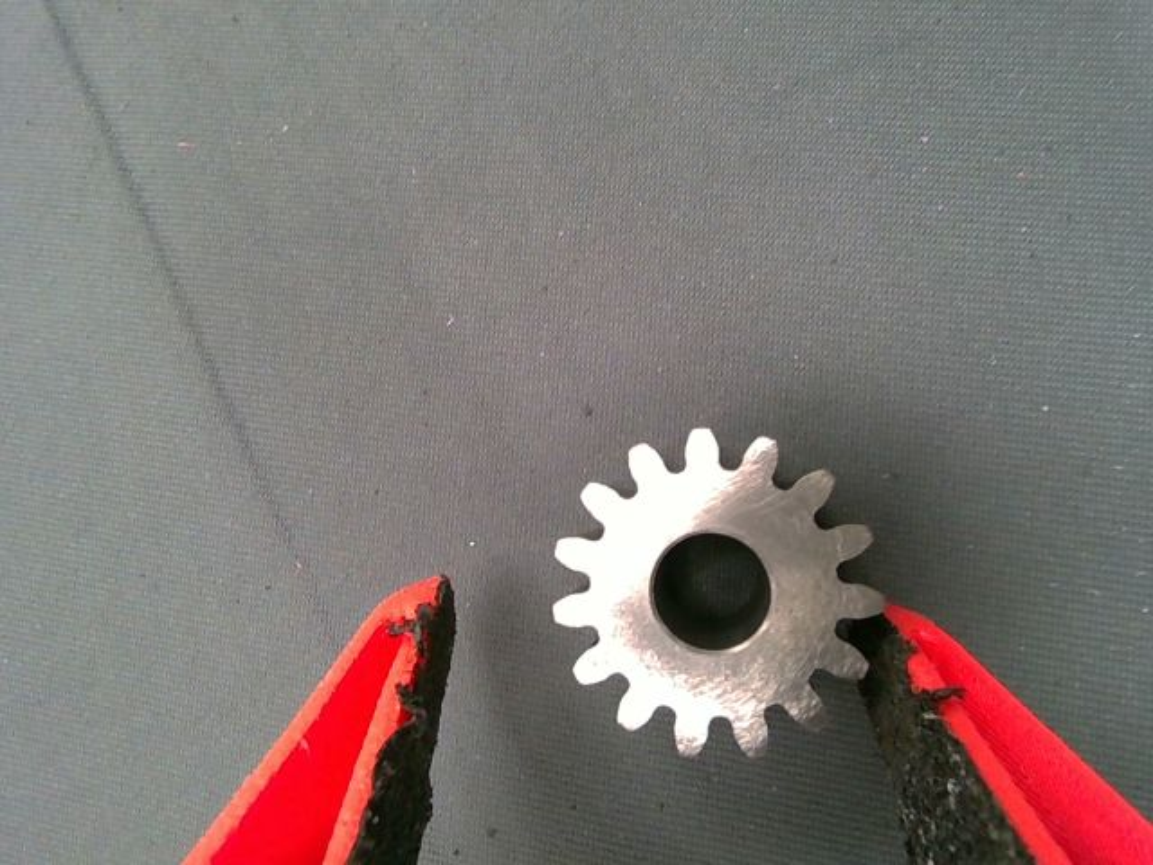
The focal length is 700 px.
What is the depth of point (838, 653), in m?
0.084
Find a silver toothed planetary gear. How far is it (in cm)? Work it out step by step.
Location: (694, 676)
Edge pixels: (588, 589), (882, 596)
Apparent size = √((882 − 588)² + (596 − 589)²) = 294 px
Real size ≈ 3.6 cm
Distance = focal length × real size ÷ apparent size = 700 × 3.6 ÷ 294 = 8.6 cm
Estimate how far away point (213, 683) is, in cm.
12.6
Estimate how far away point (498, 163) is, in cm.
12.4
